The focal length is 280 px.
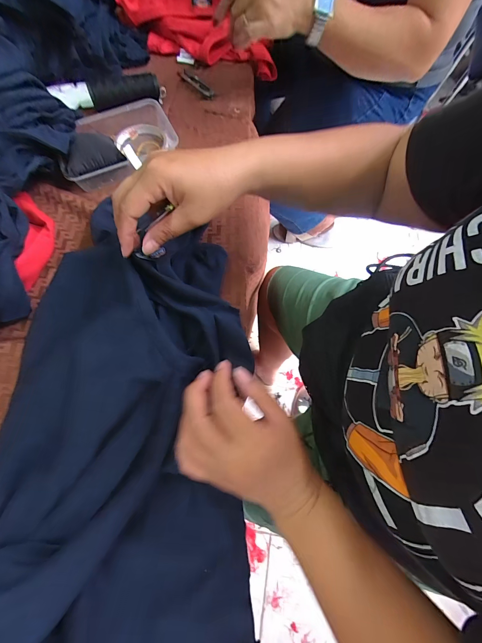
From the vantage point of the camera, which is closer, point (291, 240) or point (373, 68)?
point (373, 68)

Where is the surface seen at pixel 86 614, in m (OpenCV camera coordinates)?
(-0.125, 0.236, 0.225)

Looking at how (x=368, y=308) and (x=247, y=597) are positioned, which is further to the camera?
(x=368, y=308)

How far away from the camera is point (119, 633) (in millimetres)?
225

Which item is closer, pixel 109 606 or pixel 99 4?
pixel 109 606

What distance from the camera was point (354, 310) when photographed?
0.355m

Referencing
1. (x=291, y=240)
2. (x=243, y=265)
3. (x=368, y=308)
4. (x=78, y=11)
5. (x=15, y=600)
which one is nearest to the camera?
(x=15, y=600)

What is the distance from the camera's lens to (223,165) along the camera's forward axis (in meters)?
0.241

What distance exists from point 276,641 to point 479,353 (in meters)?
1.024

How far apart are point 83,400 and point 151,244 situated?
0.163 m

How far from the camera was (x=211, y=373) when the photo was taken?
232 millimetres

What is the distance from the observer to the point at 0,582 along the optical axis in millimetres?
226

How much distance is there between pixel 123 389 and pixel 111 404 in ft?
0.060

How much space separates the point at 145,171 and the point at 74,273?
6.61 inches

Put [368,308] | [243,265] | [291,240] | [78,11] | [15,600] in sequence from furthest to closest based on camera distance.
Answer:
1. [291,240]
2. [78,11]
3. [243,265]
4. [368,308]
5. [15,600]

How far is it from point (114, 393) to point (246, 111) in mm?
518

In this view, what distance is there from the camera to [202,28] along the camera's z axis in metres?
0.550

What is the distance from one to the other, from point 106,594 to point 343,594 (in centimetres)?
18.9

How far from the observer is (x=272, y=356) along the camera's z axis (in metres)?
0.795

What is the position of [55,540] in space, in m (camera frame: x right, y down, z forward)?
(-0.158, 0.186, 0.238)

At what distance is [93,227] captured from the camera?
14.48 inches

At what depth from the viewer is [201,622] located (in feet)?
0.784

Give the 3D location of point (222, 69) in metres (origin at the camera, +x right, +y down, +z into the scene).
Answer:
(-0.037, -0.499, 0.554)
